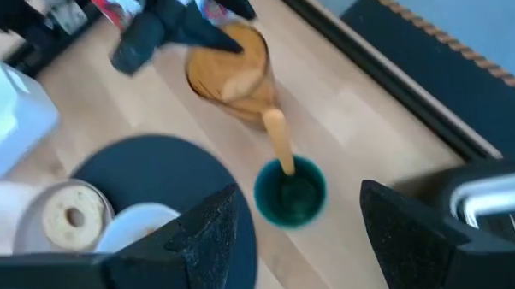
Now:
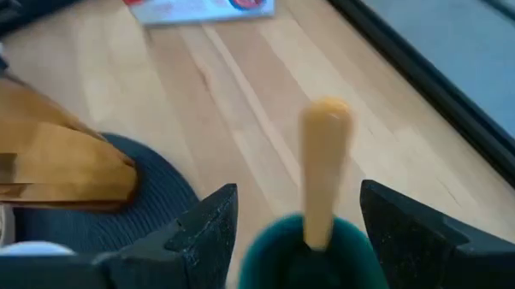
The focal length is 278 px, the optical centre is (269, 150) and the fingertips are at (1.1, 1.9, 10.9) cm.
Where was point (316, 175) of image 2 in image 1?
[280, 144]
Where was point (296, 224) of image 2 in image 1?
[277, 163]
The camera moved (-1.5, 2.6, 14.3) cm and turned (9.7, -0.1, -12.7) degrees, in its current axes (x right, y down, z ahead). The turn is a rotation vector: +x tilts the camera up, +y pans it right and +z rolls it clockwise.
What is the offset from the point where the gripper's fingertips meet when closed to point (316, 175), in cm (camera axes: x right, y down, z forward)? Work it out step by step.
Same point in image 1: (280, 144)
Lens distortion: small
With the camera's turn undone = (280, 144) rotated by (-9.7, 0.1, 12.7) degrees = (276, 194)
Disparity in x = 276 − 316 = -40 px
Pixels from centre = 276 − 269 = 7 px
Depth = (focal length × move right − pixels from centre × move ahead) ÷ disparity = (278 × (-1.5) − 7 × 14.3) ÷ (-40) = (-417 − 100.1) ÷ (-40) = -517.1 ÷ (-40) = 12.9 cm
Right of the camera = (x − centre x) × depth ÷ focal length = (316 − 269) × 12.9 ÷ 278 = 2.2 cm
Down from the camera = (y − centre y) × depth ÷ focal length = (175 − 150) × 12.9 ÷ 278 = 1.2 cm
Offset = (right, down, depth) − fingertips = (2.2, 1.2, 12.9) − (1.1, 1.9, 10.9) = (1.1, -0.7, 2.0) cm
Is that point where the fingertips would close? no
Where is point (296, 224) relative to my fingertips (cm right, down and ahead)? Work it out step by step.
Same point in image 1: (277, 163)
Lens distortion: small
With the camera's turn undone = (277, 163) rotated by (-9.7, 0.1, 12.7) degrees = (269, 212)
Disparity in x = 269 − 296 = -27 px
Pixels from centre = 269 − 269 = 0 px
Depth = (focal length × move right − pixels from centre × move ahead) ÷ disparity = (278 × (-1.5) − 0 × 14.3) ÷ (-27) = (-417 − 0) ÷ (-27) = -417 ÷ (-27) = 15.4 cm
Right of the camera = (x − centre x) × depth ÷ focal length = (296 − 269) × 15.4 ÷ 278 = 1.5 cm
Down from the camera = (y − centre y) × depth ÷ focal length = (224 − 150) × 15.4 ÷ 278 = 4.1 cm
Offset = (right, down, depth) − fingertips = (1.5, 4.1, 15.4) − (1.1, 1.9, 10.9) = (0.4, 2.2, 4.5) cm
Is that point where the fingertips would close? no
